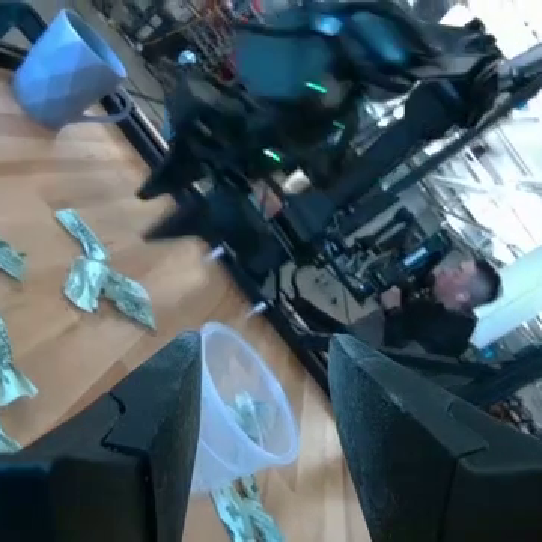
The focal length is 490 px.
Going by the hand-eye camera, the hand must shift toward the cup seen at (247, 407) down.
Only counting the approach direction, the cup seen at (247, 407) is forward of the fingertip plane by 227 millimetres.
